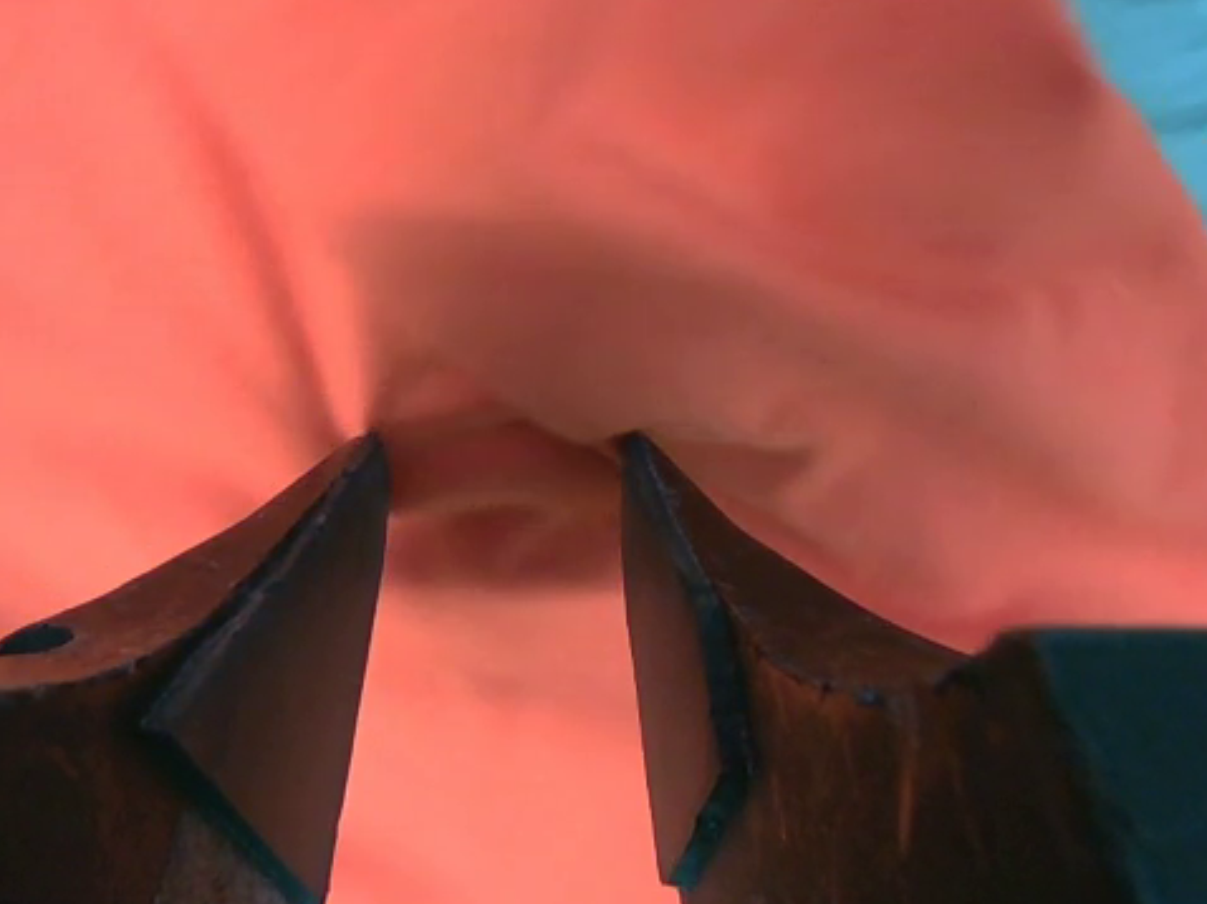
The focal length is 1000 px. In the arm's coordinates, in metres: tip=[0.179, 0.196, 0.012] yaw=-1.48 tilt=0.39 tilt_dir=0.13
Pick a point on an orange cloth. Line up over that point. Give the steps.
Orange cloth: at (203, 107)
Where the gripper would land: (500, 458)
Offset right in the picture ≈ -0.038 m
Offset up in the picture ≈ 0.053 m
Picture right, in the arm's axes = (cos(yaw), sin(yaw)) = (cos(-1.48), sin(-1.48)) = (0.091, -0.996)
Picture up, in the arm's axes = (-sin(yaw), cos(yaw)) = (0.996, 0.091)
Move = offset right × picture right + offset up × picture up = -0.038 × (0.091, -0.996) + 0.053 × (0.996, 0.091) = (0.049, 0.043) m
Target = tip + move = (0.179, 0.196) + (0.049, 0.043) = (0.228, 0.239) m
Distance to move = √(0.049² + 0.043²) = 0.065 m
Lined up already (within 0.02 m)? 0.065 ≥ 0.02, so no
